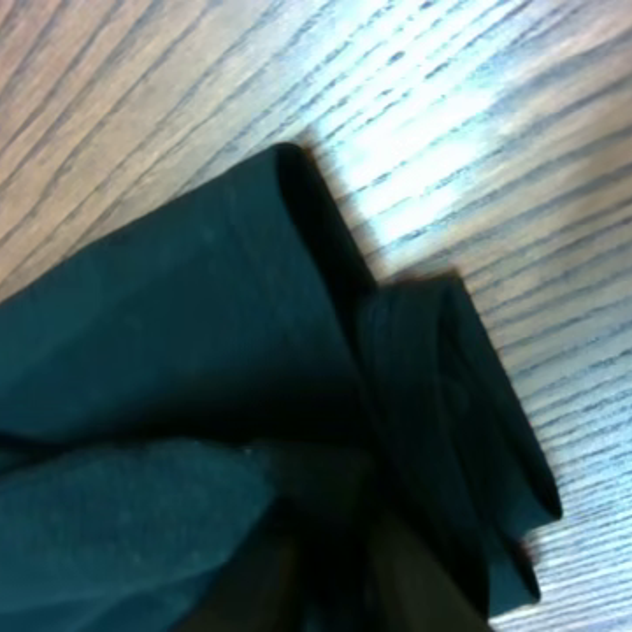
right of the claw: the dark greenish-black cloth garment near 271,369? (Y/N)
N
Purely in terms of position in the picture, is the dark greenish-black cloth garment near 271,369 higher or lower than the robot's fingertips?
In the picture, the dark greenish-black cloth garment near 271,369 appears higher than the robot's fingertips.
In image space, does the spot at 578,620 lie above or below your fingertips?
In the shot, the spot at 578,620 is below the fingertips.
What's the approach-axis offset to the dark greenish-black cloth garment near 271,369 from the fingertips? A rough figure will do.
Close to 8 centimetres.
